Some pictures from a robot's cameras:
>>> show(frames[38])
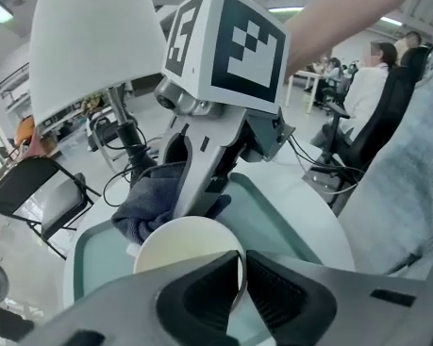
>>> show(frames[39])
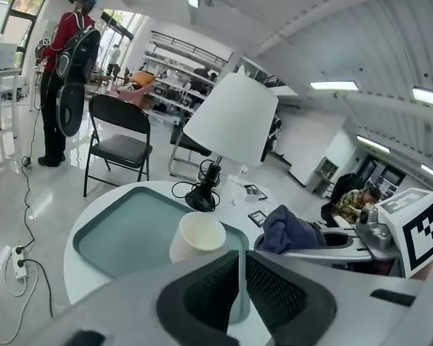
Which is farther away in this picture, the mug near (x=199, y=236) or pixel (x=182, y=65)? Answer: Pixel (x=182, y=65).
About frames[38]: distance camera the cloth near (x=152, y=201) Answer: 0.126 m.
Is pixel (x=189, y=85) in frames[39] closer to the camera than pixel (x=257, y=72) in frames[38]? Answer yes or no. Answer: No.
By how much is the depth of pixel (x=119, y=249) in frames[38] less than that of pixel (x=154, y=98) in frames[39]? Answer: 3.049 m.
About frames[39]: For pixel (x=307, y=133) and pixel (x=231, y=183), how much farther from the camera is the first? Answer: 3.052 m.
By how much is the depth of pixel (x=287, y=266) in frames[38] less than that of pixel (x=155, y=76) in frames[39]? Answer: 2.751 m.
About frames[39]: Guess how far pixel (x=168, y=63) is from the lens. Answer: 2.903 m.
